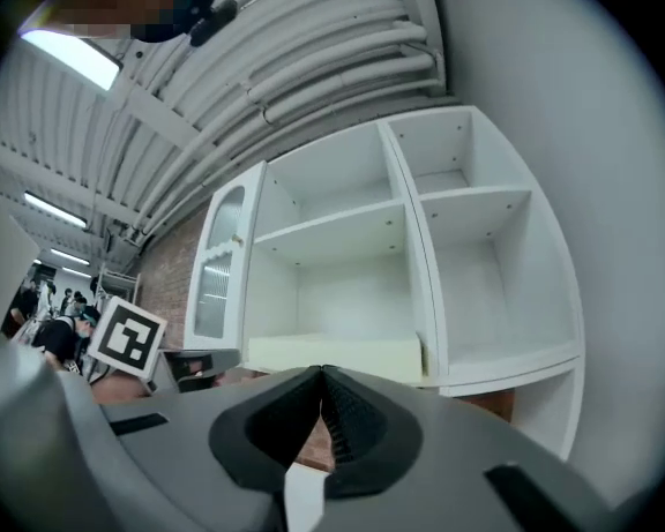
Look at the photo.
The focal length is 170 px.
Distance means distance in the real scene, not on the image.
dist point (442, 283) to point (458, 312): 9.3 cm.
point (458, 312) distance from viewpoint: 42.0 cm.
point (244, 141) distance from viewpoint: 99.7 cm.
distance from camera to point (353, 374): 9.0 cm.
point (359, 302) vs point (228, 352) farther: Point (359, 302).
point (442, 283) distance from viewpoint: 45.8 cm.
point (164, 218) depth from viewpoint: 144.3 cm.
